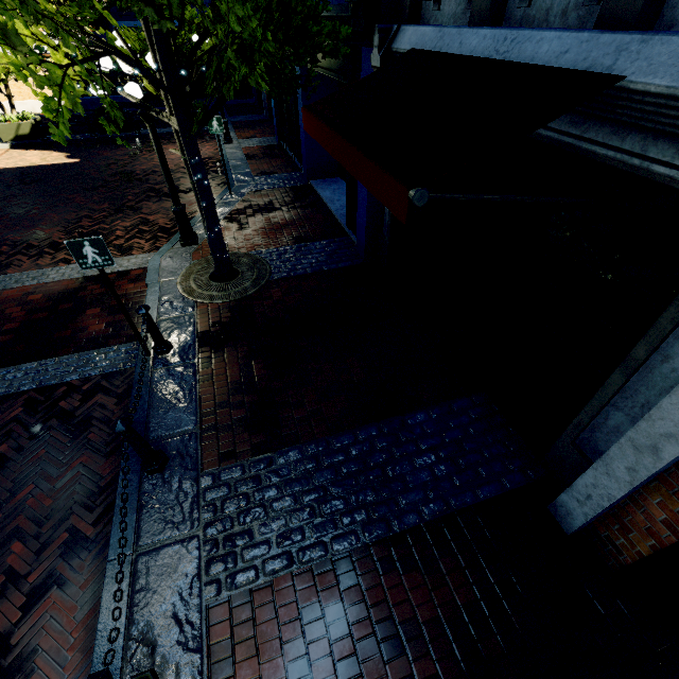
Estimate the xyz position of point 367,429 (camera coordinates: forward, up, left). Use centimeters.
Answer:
(434, -115, -36)

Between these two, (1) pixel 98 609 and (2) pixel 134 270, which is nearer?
(1) pixel 98 609

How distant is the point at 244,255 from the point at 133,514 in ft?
17.7

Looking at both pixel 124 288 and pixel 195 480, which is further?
pixel 124 288

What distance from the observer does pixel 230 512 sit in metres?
3.62

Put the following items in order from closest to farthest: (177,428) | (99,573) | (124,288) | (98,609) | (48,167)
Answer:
(98,609) → (99,573) → (177,428) → (124,288) → (48,167)

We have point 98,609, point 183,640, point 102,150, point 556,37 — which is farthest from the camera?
point 102,150

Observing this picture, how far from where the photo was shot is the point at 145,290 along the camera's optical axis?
6824 mm

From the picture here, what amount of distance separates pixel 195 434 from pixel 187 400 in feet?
1.95

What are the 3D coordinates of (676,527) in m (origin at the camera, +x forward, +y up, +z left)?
(2.60, -1.44, -2.58)

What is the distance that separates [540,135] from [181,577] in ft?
17.1

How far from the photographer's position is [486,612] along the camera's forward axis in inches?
119

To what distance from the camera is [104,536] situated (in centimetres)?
359

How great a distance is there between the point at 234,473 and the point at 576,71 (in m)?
4.76

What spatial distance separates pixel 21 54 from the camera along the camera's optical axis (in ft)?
8.52

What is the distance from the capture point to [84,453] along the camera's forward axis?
4.27 m

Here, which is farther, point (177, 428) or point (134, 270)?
point (134, 270)

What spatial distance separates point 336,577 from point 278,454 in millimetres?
1424

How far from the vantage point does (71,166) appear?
12.7 metres

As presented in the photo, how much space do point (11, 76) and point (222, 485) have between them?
20.0 meters

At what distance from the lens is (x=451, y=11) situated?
4039mm

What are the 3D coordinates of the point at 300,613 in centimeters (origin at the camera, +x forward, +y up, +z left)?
(303, -245, 35)

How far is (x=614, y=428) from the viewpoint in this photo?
308 cm
